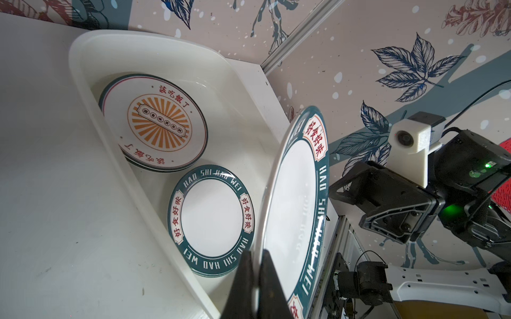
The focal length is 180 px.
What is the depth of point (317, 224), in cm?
20.1
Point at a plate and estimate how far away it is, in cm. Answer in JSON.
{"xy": [153, 115], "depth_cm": 33.0}
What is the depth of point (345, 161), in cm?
74.4
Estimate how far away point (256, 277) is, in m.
0.075
